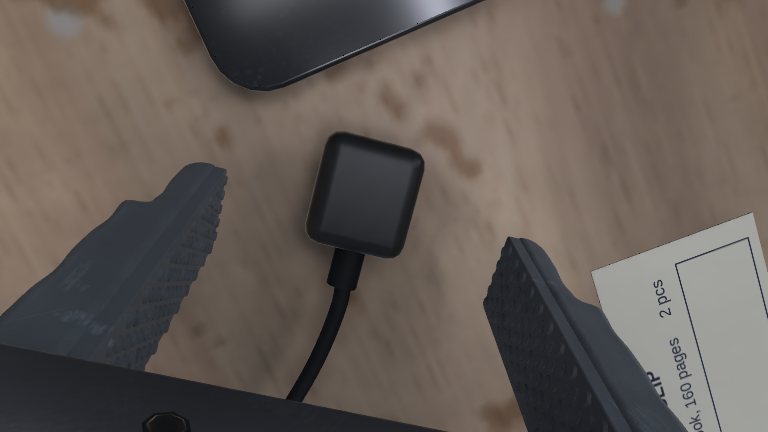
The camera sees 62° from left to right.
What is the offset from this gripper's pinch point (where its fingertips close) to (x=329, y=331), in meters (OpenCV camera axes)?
(-0.013, 0.035, 0.047)

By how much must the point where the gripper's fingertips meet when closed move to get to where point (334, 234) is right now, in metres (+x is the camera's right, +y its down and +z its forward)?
(-0.010, -0.001, 0.035)

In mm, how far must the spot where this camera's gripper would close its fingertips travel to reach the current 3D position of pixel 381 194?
38

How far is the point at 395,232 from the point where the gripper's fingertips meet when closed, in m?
0.038

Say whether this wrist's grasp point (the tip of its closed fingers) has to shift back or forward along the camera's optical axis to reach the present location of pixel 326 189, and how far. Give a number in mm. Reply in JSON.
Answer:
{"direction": "forward", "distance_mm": 33}

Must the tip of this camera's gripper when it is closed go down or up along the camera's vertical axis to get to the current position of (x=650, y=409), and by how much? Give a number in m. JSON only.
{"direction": "down", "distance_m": 0.027}

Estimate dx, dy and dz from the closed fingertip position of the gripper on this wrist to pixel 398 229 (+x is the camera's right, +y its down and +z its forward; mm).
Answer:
(12, -2, 37)

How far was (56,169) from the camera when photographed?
0.821 feet

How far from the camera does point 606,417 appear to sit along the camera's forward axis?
110 millimetres

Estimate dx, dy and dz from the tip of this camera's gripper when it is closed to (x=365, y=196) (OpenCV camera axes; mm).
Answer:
(0, -14, 34)

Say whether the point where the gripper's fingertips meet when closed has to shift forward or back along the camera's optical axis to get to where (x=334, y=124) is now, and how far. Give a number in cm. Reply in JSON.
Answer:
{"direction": "forward", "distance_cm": 7.2}

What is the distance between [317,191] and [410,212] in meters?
0.033

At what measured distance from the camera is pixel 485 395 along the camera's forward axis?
0.281m

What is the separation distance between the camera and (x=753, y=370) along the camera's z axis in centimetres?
29.0

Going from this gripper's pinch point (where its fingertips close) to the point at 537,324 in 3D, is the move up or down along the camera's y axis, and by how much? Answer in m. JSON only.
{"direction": "down", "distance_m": 0.018}

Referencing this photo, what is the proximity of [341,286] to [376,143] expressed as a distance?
52mm

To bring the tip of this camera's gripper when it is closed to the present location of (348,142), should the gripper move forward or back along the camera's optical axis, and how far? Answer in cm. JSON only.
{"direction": "forward", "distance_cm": 3.1}

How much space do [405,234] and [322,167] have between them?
0.037m

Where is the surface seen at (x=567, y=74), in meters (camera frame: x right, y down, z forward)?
(0.075, -0.058, 0.263)

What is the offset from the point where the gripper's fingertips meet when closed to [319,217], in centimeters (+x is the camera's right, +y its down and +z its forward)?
(-1.5, -0.7, 3.4)
